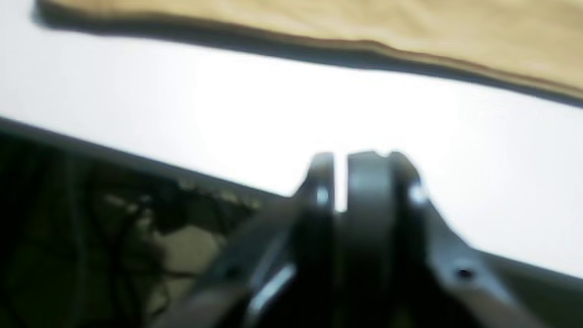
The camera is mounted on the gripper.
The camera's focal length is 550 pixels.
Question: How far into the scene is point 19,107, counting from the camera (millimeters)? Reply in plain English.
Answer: Point 19,107 lies at roughly 166 millimeters from the camera.

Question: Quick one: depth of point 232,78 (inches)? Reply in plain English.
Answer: In camera coordinates, point 232,78 has a depth of 7.1 inches.

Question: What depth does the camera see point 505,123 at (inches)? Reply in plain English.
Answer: The distance between the lens and point 505,123 is 7.2 inches.

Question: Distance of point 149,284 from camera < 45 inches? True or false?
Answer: True

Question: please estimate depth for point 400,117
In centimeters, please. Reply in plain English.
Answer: The depth of point 400,117 is 18.0 centimeters.

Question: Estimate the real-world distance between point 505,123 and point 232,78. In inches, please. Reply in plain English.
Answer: Taking depth into account, point 505,123 and point 232,78 are 3.6 inches apart.

